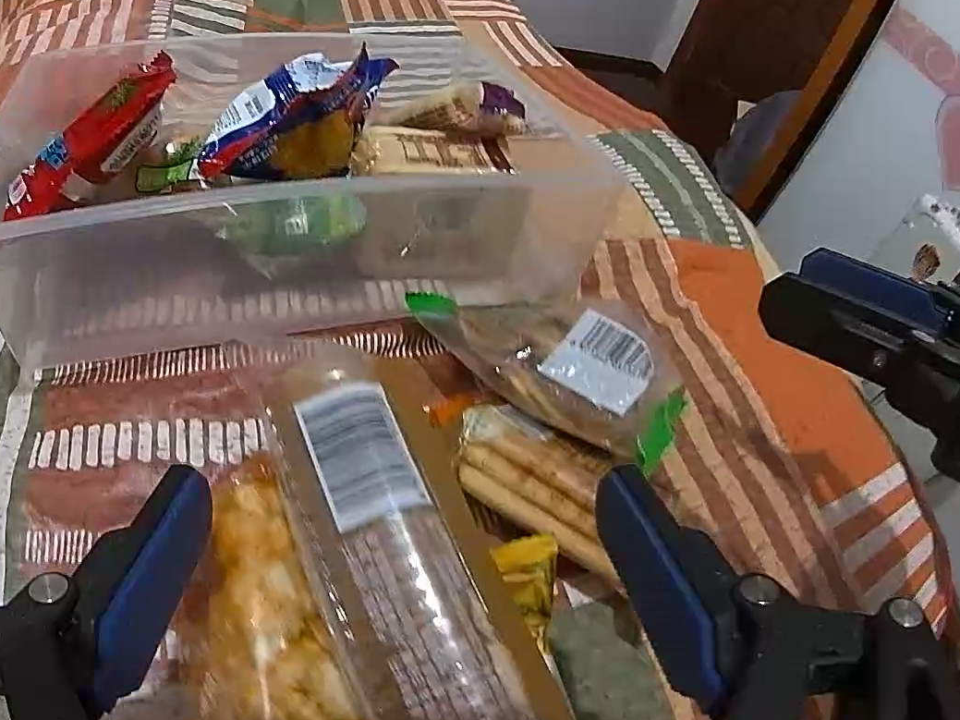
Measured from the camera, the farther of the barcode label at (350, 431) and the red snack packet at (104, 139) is the red snack packet.
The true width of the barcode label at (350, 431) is 2.0 centimetres.
